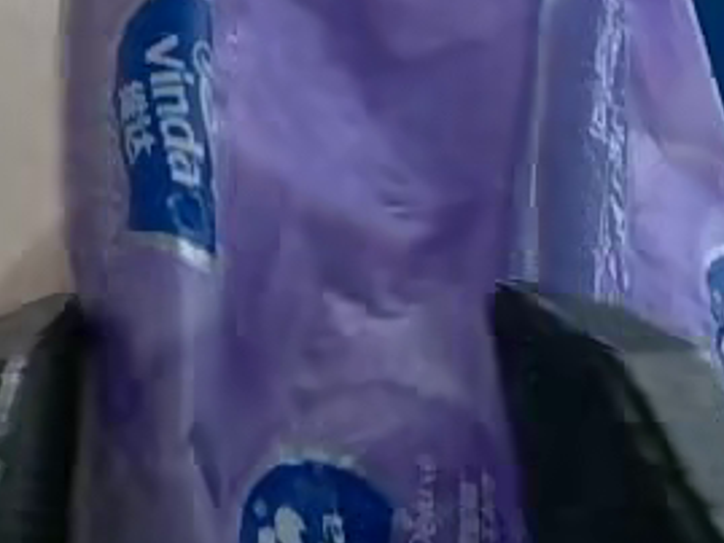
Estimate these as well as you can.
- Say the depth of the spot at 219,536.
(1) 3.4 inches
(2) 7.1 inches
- (1)
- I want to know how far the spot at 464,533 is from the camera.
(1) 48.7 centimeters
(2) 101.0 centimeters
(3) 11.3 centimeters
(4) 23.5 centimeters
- (3)
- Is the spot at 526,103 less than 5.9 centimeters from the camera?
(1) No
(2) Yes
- (1)
